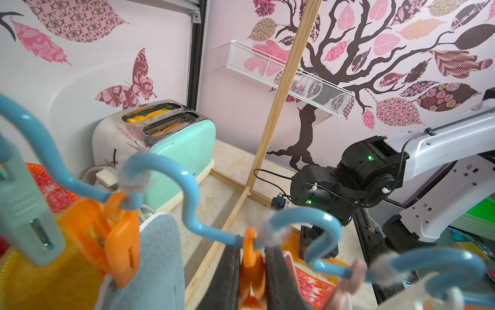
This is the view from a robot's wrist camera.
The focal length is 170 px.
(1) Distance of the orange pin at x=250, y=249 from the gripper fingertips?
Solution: ~0.7 inches
